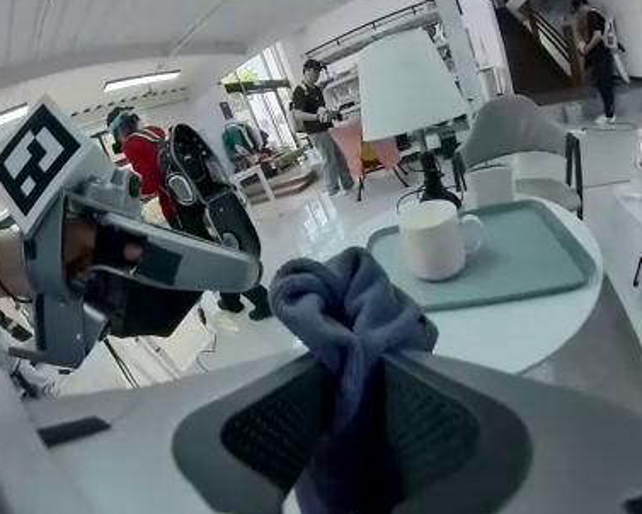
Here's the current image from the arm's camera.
**Question:** Tell me the distance between the camera and the spot at 372,157.
a. 242.6 cm b. 130.0 cm
**Answer:** a

**Question:** Tell me the distance between the camera and the white ceramic mug at 433,240.
a. 117.0 cm b. 31.4 cm c. 48.7 cm d. 75.5 cm
**Answer:** b

**Question:** Tell me the distance between the camera and the teal tray at 549,259.
a. 26.6 cm b. 9.0 cm c. 12.9 cm d. 18.5 cm
**Answer:** a

**Question:** Tell me the distance between the camera and the bunched blue-grey cloth at 341,298.
a. 23.0 cm b. 33.1 cm c. 11.1 cm d. 16.0 cm
**Answer:** c

